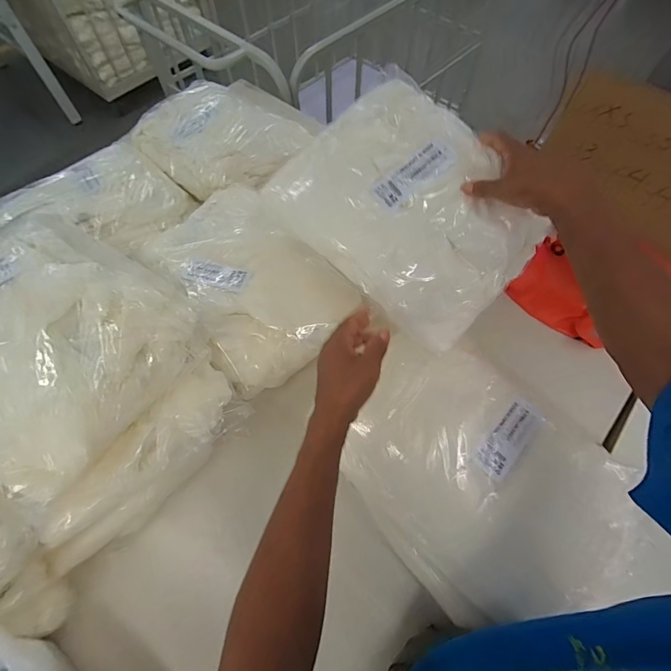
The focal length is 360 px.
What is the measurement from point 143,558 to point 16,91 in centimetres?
247.2

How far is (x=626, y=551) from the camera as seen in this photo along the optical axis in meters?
0.416

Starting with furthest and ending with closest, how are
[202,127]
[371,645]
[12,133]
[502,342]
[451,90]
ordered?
[12,133], [451,90], [202,127], [502,342], [371,645]

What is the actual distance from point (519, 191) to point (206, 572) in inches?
26.28

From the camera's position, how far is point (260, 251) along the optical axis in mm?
643

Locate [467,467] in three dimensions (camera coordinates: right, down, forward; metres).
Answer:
(0.172, 0.172, 0.468)

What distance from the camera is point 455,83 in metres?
1.524

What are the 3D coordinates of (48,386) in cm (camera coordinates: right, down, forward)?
(-33.0, 5.8, 41.3)

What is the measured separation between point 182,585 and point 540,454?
531 millimetres

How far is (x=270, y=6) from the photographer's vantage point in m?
1.390

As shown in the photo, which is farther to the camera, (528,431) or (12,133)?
(12,133)

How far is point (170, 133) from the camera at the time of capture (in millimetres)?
775

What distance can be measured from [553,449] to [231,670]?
0.438 m

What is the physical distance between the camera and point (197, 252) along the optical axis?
65.2 cm

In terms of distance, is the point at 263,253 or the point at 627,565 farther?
the point at 263,253

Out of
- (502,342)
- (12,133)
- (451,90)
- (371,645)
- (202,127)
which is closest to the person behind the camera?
(371,645)

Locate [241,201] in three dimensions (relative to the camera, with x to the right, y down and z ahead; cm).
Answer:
(-18.4, -26.4, 70.7)

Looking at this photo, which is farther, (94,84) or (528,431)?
(94,84)

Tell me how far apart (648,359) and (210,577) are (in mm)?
608

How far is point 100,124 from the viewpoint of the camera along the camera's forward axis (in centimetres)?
186.3

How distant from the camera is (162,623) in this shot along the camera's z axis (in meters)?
0.489

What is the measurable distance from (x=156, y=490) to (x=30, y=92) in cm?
236.1

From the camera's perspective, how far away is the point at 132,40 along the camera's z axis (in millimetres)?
1637
